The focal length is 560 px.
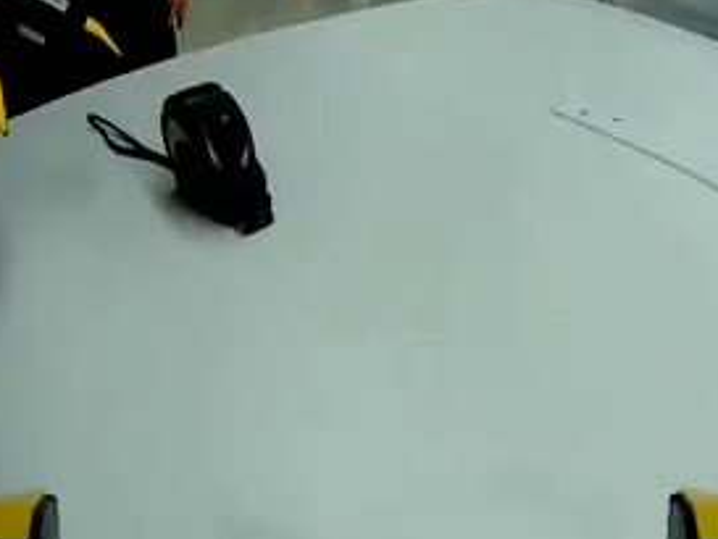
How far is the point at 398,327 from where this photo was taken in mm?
312

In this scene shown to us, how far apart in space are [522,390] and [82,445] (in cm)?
22.8

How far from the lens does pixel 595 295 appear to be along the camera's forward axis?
1.068 ft

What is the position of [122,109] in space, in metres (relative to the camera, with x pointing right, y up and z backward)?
(-0.270, 0.179, -0.572)

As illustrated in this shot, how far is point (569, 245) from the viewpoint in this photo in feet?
1.199

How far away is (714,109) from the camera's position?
1.863 ft

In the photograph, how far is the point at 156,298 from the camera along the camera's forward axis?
1.092 feet

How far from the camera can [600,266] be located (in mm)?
347

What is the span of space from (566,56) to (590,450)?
613mm

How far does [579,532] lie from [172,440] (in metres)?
0.195

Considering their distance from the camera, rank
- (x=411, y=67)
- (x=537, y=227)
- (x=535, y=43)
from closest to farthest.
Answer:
(x=537, y=227) → (x=411, y=67) → (x=535, y=43)

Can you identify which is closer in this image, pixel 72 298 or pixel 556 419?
pixel 556 419

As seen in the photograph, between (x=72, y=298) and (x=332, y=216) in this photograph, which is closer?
(x=72, y=298)

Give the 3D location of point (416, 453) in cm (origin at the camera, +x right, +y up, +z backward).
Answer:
(2.7, -8.6, -24.9)

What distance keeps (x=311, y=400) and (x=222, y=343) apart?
0.216ft

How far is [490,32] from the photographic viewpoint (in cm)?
76.7

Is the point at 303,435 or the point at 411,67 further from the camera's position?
the point at 411,67

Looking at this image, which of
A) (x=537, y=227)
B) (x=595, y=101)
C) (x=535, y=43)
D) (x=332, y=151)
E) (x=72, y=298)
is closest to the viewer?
(x=72, y=298)

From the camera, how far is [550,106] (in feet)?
1.802

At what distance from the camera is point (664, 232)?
376 millimetres

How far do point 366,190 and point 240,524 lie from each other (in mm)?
270

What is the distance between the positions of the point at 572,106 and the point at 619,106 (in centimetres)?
6.4

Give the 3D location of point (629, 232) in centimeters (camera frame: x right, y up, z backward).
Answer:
(20.0, 2.5, -37.6)
